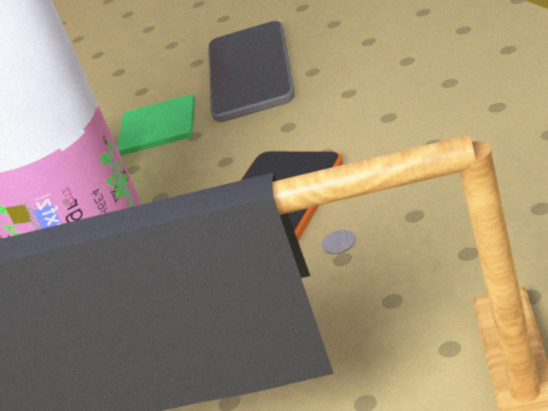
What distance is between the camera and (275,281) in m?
0.487

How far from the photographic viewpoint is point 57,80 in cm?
57.3

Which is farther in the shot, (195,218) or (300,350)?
(300,350)

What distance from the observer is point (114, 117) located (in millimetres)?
936

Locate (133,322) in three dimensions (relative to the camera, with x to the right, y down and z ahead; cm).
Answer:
(-6.5, 5.4, 50.1)

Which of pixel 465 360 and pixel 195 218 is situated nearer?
pixel 195 218

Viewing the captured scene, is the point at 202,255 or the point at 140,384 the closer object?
the point at 202,255

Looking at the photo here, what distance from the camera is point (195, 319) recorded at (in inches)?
19.66

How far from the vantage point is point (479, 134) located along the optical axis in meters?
0.758

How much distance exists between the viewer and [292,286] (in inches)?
19.25

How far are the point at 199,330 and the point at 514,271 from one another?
14.7 cm

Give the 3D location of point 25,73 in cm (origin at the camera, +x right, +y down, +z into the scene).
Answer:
(-12.8, -6.8, 55.6)

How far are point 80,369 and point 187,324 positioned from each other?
5.9 cm

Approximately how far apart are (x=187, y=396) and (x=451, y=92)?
0.380 metres

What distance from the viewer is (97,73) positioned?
101.9 cm

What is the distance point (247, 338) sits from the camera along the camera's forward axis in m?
0.505

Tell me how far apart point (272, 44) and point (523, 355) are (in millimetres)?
490
